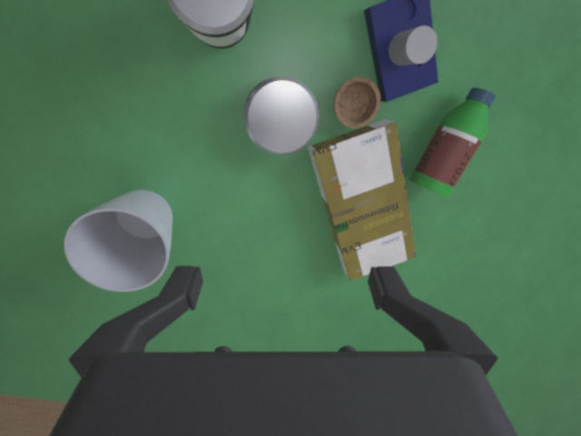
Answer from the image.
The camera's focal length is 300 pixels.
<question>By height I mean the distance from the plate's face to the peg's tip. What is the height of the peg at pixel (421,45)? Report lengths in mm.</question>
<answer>40 millimetres</answer>
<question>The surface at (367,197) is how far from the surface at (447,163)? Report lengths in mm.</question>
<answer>104 millimetres</answer>
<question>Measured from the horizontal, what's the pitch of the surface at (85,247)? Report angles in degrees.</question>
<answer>83 deg</answer>
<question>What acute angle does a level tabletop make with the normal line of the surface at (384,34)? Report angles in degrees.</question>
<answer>90 deg</answer>
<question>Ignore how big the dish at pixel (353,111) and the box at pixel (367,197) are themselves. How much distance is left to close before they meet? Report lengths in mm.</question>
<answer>5 millimetres</answer>
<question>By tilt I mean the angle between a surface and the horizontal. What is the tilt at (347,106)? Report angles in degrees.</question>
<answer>0 deg</answer>
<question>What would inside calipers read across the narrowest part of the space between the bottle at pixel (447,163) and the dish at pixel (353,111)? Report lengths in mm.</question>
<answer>86 millimetres</answer>
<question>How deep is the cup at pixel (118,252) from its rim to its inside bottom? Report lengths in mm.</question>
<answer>93 millimetres</answer>
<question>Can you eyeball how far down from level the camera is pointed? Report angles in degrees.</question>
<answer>64 deg</answer>
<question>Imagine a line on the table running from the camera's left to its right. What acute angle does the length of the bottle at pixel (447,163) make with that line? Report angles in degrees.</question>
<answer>68 deg</answer>
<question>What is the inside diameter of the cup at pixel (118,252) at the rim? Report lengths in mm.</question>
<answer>92 millimetres</answer>
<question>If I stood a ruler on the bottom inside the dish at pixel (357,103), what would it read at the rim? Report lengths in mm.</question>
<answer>16 millimetres</answer>
